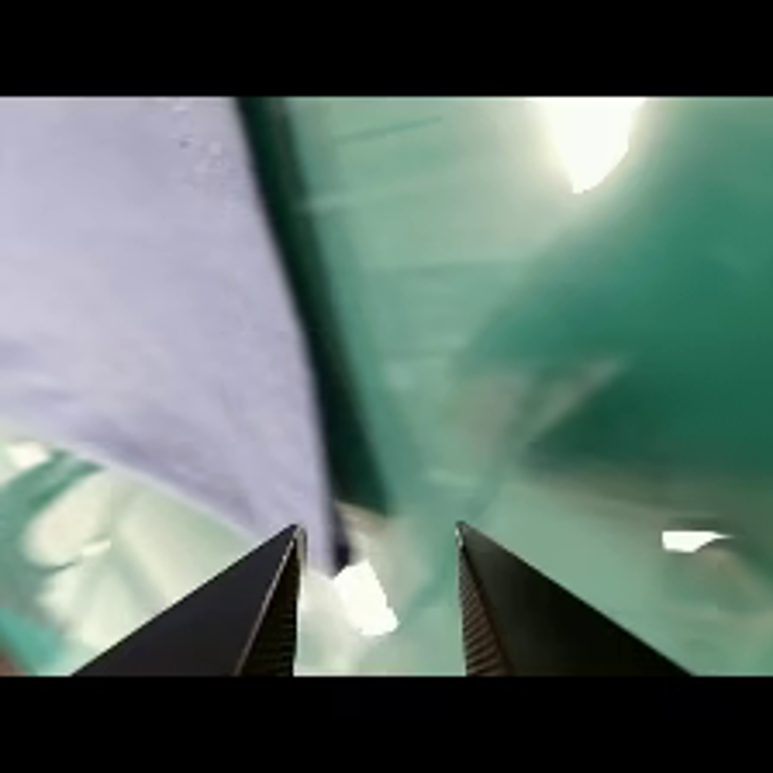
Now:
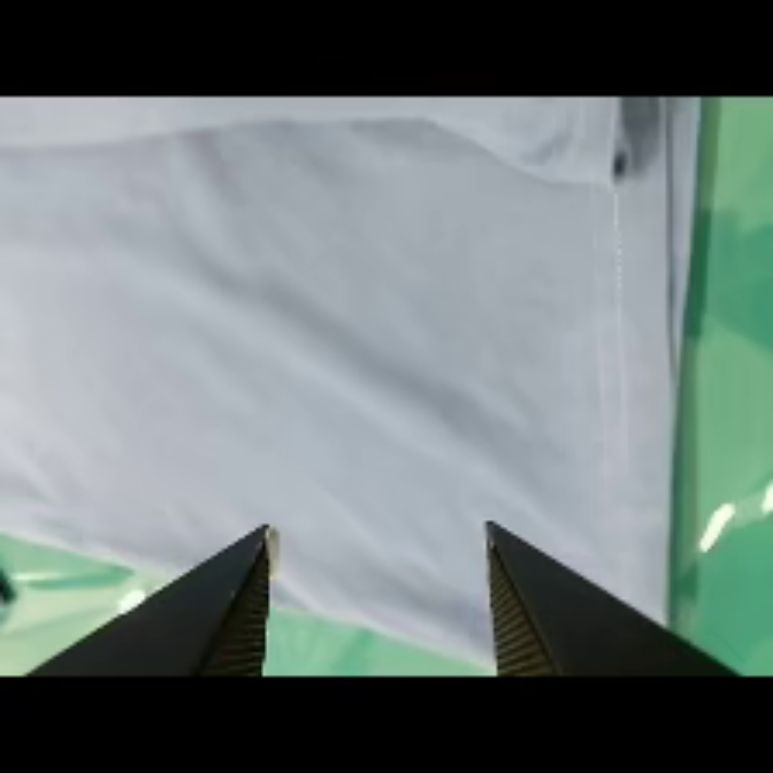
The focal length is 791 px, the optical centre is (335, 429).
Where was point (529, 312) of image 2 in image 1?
out of view
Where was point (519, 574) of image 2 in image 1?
on the gripper
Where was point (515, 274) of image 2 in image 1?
out of view
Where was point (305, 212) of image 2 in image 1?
out of view
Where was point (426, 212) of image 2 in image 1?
out of view
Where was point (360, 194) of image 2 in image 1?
out of view
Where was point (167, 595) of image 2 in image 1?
on the gripper
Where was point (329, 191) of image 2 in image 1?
out of view
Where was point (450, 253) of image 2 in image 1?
out of view
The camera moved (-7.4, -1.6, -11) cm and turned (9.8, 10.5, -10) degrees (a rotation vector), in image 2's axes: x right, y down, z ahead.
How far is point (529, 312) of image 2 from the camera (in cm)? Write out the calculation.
In image 1: out of view, so can't triangulate
Depth by eye ≈ 25.4 cm
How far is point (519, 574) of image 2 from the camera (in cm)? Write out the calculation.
In image 1: it moves with the camera, so can't triangulate
Depth by eye ≈ 14.7 cm
